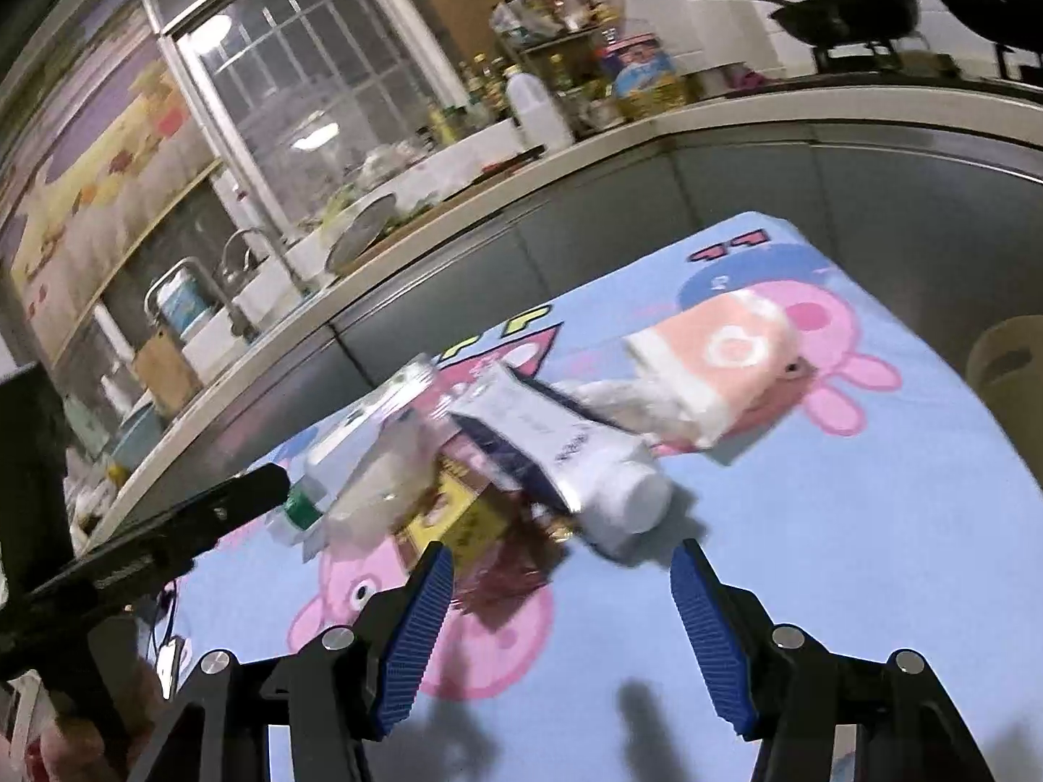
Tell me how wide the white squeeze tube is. 0.049 m
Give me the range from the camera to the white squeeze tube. 0.204 m
